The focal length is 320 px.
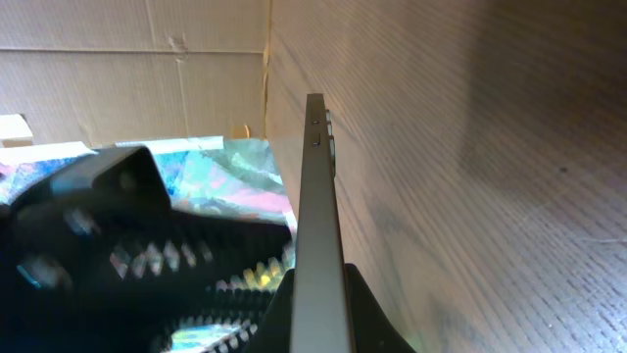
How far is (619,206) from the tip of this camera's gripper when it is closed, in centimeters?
11.7

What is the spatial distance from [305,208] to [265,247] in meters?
0.03

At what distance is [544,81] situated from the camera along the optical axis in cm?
13.6

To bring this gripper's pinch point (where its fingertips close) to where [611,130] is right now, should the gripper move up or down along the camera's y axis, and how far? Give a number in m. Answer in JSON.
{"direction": "up", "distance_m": 0.051}

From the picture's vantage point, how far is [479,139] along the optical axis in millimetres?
172

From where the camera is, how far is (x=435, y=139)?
8.10 inches

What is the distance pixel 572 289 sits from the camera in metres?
0.13

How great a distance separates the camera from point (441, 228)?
0.685 feet

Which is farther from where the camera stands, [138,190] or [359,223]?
[359,223]

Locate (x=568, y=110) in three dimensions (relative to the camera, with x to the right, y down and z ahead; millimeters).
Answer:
(105, -26, 128)

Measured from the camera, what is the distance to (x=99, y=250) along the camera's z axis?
0.10 metres

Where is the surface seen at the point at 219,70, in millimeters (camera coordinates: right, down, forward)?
(-190, -220, 668)

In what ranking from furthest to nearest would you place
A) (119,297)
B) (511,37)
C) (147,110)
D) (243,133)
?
(243,133), (147,110), (511,37), (119,297)

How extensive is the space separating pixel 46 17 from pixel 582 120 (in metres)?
0.72

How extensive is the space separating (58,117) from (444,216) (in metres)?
0.74

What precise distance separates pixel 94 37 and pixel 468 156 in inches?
25.72

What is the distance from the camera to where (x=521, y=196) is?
15.1cm

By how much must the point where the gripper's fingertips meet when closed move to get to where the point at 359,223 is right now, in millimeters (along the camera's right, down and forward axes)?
(50, 15, 235)

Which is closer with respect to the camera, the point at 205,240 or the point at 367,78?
the point at 205,240

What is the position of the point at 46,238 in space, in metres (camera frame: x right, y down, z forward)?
(-0.084, 0.020, 0.100)

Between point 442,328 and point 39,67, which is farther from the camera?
point 39,67

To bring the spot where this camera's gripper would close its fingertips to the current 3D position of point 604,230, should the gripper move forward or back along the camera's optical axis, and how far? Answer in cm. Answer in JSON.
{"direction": "forward", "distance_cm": 2.5}

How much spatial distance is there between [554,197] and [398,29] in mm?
156

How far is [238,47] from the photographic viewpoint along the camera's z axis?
0.65 metres

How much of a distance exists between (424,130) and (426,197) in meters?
0.05

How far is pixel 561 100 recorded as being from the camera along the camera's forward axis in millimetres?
130

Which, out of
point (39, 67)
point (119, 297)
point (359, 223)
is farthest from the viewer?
point (39, 67)
